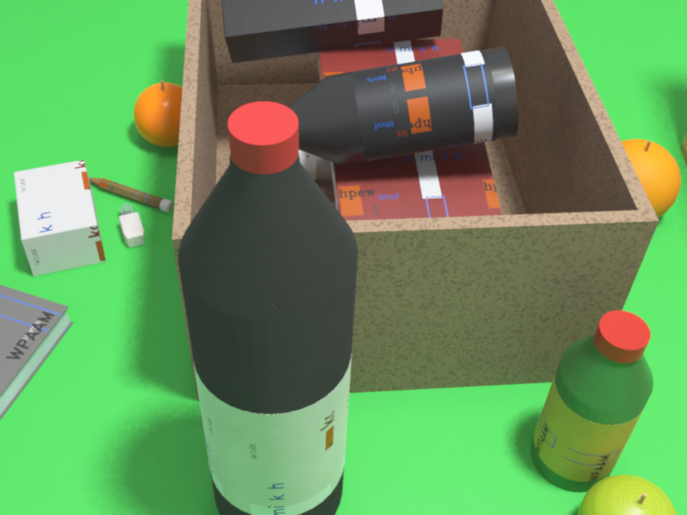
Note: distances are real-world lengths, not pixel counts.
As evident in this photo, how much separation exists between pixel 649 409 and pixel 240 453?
32.8 cm

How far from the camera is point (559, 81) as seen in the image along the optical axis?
0.683m

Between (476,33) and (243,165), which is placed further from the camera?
(476,33)

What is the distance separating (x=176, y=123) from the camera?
0.802m

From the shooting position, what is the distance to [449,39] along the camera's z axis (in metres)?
0.754

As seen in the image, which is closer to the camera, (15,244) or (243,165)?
(243,165)

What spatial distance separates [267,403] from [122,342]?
266 millimetres

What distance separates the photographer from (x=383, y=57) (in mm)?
738

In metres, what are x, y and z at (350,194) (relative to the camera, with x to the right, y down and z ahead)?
(0.005, -0.049, 0.667)

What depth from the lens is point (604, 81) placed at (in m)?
0.938

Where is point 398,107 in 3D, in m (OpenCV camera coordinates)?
(0.040, -0.107, 0.623)

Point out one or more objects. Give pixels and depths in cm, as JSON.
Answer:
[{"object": "pencil", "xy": [133, 194], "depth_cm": 77.8}, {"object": "bottle", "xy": [409, 107], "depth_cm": 62.2}]

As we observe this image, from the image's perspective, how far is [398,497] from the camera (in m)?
0.592

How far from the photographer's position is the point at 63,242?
0.702 metres

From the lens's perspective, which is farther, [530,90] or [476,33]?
[476,33]

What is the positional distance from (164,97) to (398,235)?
14.19 inches

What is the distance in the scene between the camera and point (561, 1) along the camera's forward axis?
1050mm

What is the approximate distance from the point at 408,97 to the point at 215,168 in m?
0.241
